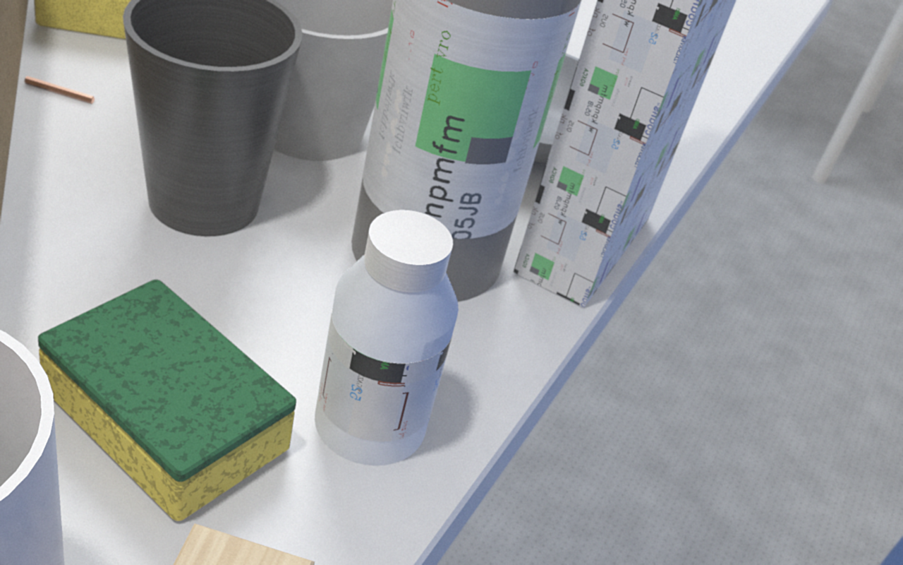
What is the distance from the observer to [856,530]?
148.2cm

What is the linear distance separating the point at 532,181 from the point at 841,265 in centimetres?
151.0

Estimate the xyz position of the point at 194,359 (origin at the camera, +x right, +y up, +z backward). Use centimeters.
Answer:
(-9.8, -3.0, -41.1)

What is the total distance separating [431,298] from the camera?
384 millimetres

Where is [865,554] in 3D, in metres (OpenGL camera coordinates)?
(0.560, -0.368, -1.453)

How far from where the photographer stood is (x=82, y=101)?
57.1 centimetres

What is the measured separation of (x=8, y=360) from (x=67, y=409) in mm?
120

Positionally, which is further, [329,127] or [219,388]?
[329,127]

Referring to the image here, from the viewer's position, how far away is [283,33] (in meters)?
0.489

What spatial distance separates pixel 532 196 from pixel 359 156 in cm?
9.7

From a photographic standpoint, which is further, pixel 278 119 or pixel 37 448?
pixel 278 119

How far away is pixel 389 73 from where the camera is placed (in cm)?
45.2

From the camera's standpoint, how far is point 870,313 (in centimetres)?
186.3

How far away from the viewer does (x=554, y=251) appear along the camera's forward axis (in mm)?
515

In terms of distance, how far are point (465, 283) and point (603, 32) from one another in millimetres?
132

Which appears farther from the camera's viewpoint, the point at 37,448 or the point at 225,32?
the point at 225,32

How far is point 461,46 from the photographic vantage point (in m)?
0.420
